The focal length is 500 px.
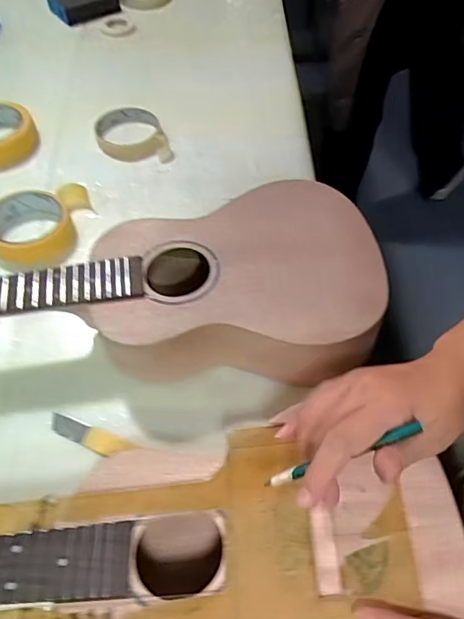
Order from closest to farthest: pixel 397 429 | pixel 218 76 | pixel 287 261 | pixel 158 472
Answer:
pixel 397 429 → pixel 158 472 → pixel 287 261 → pixel 218 76

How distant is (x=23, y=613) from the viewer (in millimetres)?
312

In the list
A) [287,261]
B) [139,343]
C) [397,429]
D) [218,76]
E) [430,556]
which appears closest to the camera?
[397,429]

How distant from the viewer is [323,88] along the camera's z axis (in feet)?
3.84

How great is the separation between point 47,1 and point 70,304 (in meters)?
0.69

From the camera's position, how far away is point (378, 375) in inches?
11.89

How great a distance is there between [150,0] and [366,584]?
3.085 feet

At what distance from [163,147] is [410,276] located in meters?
1.10

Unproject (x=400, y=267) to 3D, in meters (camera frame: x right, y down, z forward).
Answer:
(0.530, -0.129, 1.553)

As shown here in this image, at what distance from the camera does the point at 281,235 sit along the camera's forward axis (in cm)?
50.4

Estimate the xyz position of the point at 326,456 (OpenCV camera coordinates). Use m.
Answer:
(0.052, 0.081, 0.268)

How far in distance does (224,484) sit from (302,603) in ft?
0.30

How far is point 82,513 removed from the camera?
1.128ft

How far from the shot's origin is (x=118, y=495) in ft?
1.15

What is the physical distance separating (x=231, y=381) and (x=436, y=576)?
9.66 inches

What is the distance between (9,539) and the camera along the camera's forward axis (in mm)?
339

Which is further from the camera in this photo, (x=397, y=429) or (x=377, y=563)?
(x=377, y=563)

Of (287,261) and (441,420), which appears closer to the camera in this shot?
(441,420)

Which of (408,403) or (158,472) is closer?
(408,403)

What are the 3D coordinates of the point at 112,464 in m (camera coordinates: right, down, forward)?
(-0.085, 0.113, 0.366)

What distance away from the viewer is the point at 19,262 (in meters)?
0.58

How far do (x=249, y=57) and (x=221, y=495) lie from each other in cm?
67.6

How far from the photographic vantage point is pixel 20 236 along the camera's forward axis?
0.61 metres
